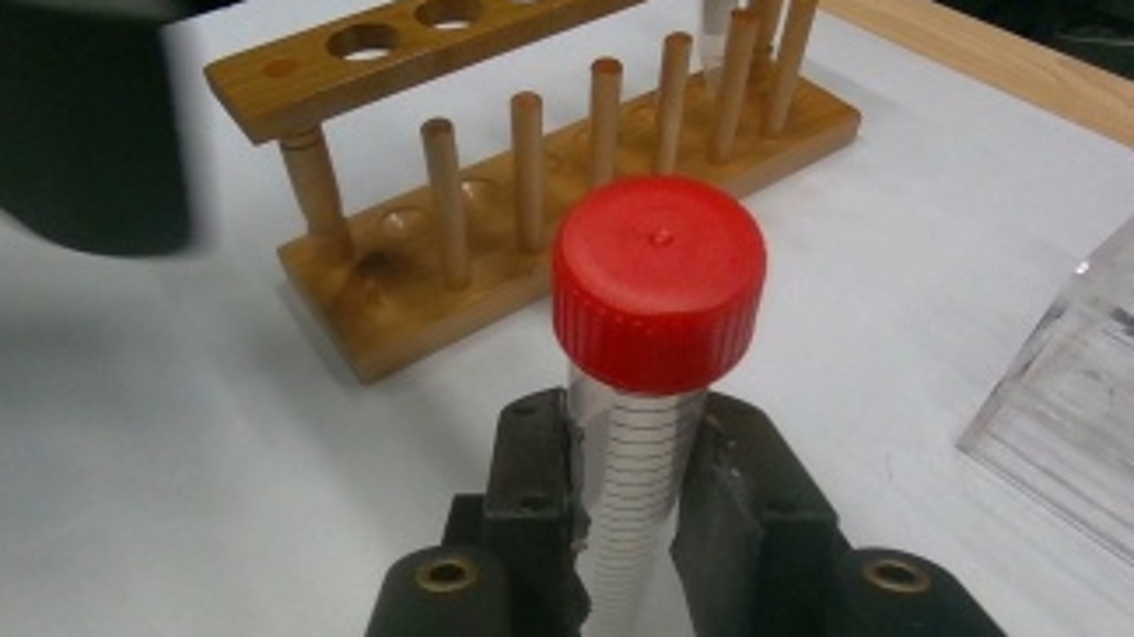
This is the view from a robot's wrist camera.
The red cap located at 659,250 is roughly 1.6 cm across.
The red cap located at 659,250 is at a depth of 5.9 cm.
